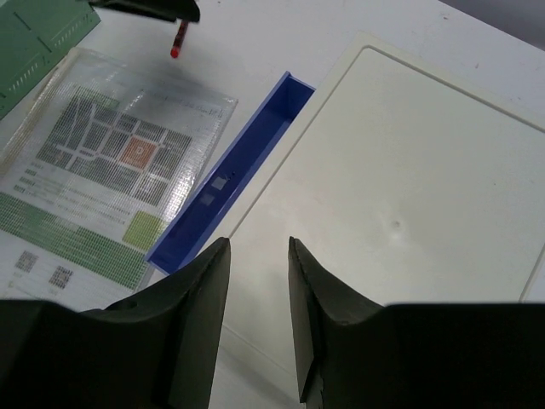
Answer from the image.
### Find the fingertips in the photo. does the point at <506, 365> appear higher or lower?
In the photo, the point at <506, 365> appears lower than the fingertips.

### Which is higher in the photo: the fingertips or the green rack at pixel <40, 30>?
The green rack at pixel <40, 30> is higher in the photo.

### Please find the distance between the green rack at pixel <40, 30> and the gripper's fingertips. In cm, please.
Around 44.5 centimeters, I'd say.

